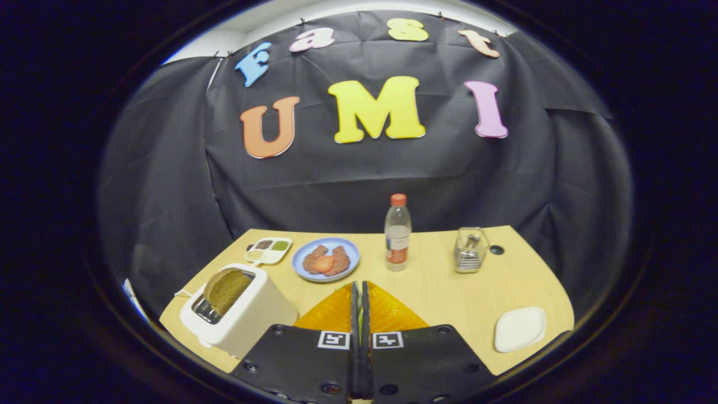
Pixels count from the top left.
Operator: The small divided dish located at (269, 250) vs the blue plate located at (300, 267): how much deeper into the scene is the first in cm?
Robot: approx. 7.6 centimeters
Operator: Compare the depth of the table located at (449, 292) and the white toaster located at (241, 314). Which is farther?
Robot: the table
Operator: How far away does pixel (344, 144) sit from the point where this was shot in cm?
Robot: approx. 68.1 centimeters
Operator: camera to pixel (368, 182) distance pls
(Unit: cm)
Robot: approx. 71.3 centimeters
Operator: closest to cam between pixel (505, 234) and pixel (354, 175)?
Robot: pixel (505, 234)
Operator: Compute the norm of the vector from the white toaster located at (241, 314) to the small divided dish located at (269, 250). (Unit: cm)
Robot: approx. 43.2 centimeters
Operator: I need to know: is pixel (272, 224) over 50 centimeters from the camera?
Robot: yes
Operator: What depth does the camera see pixel (466, 193) at in cm?
Robot: approx. 68.1 centimeters
